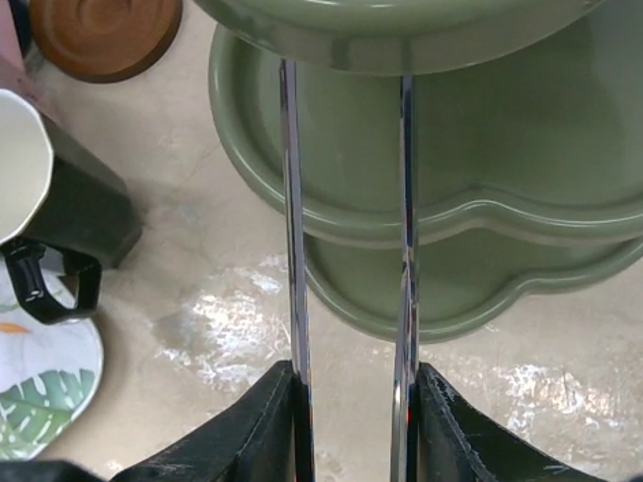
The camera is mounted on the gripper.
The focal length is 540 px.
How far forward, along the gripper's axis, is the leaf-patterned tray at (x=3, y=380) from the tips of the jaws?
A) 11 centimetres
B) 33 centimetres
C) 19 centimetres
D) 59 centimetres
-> A) 11 centimetres
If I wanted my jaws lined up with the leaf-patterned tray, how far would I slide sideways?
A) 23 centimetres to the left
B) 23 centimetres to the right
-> A) 23 centimetres to the left
